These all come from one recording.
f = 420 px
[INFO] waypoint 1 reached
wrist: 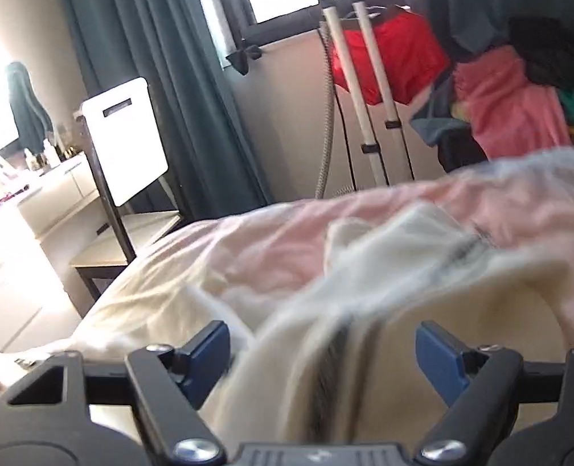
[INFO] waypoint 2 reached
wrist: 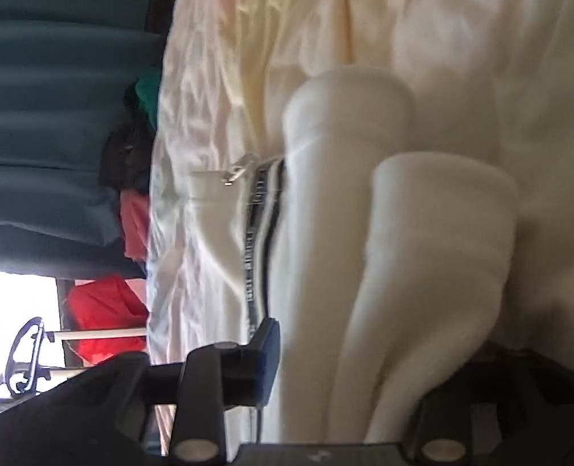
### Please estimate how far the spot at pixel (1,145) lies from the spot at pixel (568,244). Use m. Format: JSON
{"result_m": 1.74}

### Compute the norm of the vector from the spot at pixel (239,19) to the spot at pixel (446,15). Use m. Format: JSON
{"result_m": 0.25}

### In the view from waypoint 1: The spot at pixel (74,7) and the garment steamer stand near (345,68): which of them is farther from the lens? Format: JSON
{"result": "spot at pixel (74,7)"}

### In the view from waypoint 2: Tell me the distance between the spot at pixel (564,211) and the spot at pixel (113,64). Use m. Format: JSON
{"result_m": 1.65}

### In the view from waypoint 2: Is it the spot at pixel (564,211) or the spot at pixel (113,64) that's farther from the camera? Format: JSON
{"result": "spot at pixel (113,64)"}

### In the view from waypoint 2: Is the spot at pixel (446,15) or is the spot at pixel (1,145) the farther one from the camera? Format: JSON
{"result": "spot at pixel (1,145)"}

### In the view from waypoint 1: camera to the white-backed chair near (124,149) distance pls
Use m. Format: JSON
{"result_m": 1.34}

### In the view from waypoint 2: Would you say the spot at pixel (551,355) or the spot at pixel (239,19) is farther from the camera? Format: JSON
{"result": "spot at pixel (239,19)"}

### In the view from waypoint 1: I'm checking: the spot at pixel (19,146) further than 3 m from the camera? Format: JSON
{"result": false}

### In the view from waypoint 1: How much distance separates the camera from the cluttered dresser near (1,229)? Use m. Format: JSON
{"result_m": 1.10}

